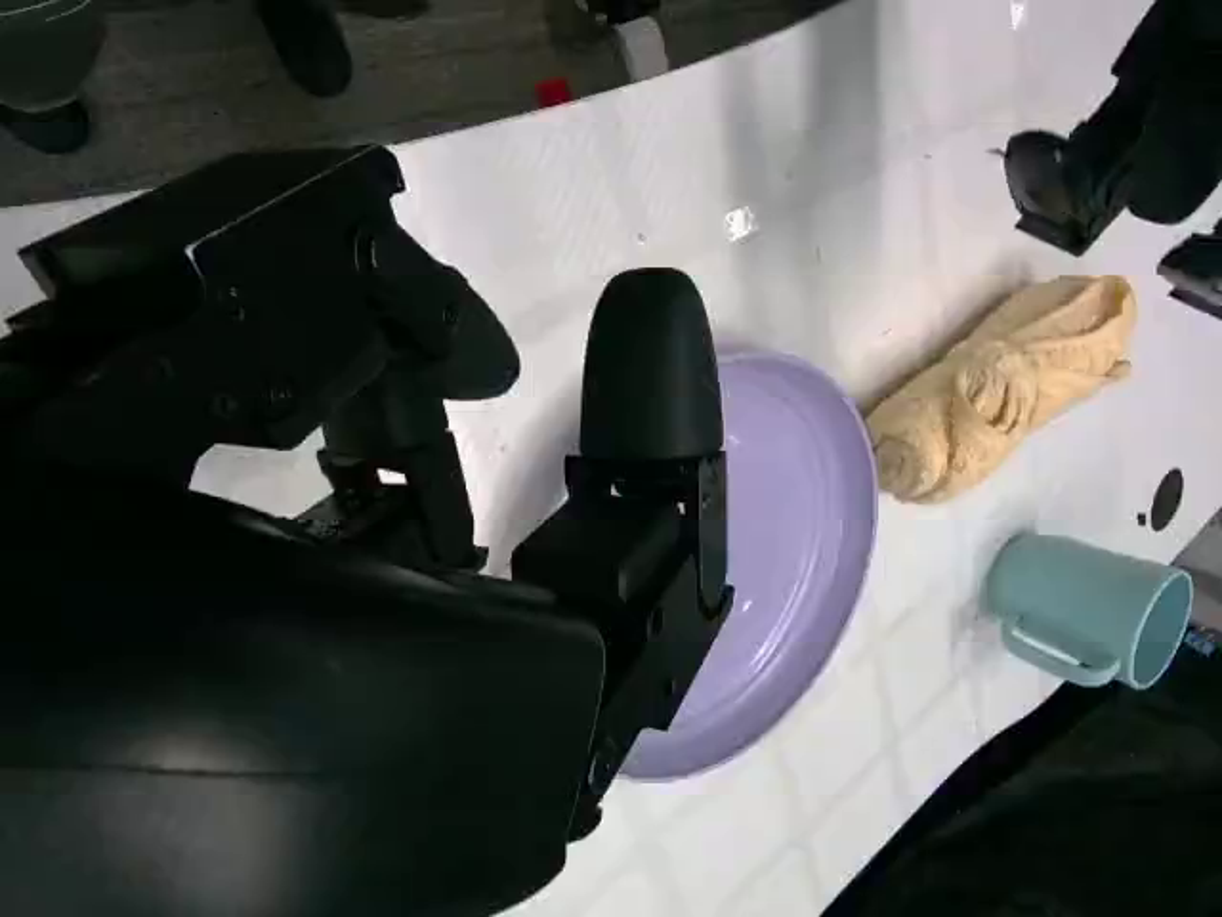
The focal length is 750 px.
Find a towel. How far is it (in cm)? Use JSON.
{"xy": [974, 381], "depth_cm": 39.6}
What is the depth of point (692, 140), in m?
0.320
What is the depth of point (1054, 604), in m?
0.526
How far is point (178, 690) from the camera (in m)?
0.053
